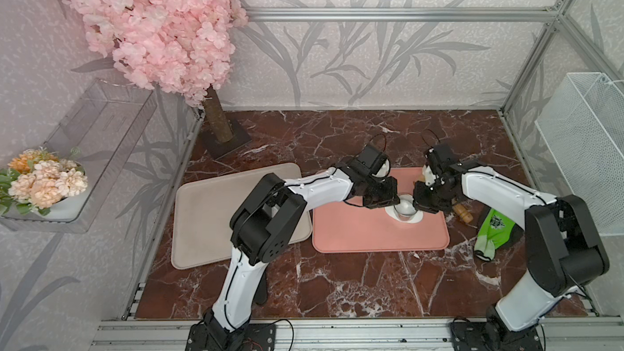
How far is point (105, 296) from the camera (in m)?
0.799
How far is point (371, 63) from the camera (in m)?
1.129
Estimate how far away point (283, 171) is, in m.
1.060
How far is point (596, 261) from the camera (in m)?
0.477
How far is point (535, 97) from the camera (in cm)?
110.8
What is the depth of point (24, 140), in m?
0.594
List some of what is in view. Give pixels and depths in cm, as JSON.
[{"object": "aluminium base rail", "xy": [115, 341], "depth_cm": 76.6}, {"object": "pink cherry blossom tree", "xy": [169, 20], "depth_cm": 70.0}, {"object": "peach flower bouquet", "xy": [37, 180], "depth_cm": 50.3}]
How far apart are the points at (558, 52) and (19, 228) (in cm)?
136.3
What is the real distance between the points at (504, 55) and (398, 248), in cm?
73.4
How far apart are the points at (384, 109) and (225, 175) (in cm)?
61.9
